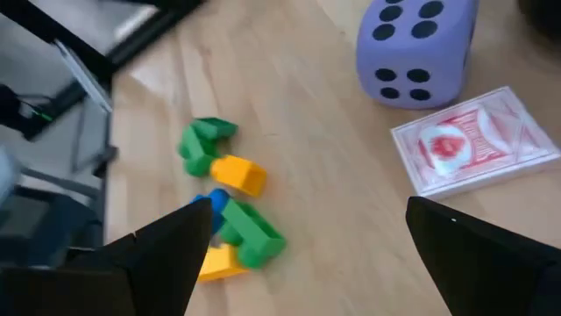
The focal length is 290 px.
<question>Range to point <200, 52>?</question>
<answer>Roughly 487 millimeters.</answer>
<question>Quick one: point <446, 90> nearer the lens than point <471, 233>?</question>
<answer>No.</answer>
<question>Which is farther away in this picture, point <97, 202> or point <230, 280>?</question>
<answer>point <97, 202></answer>
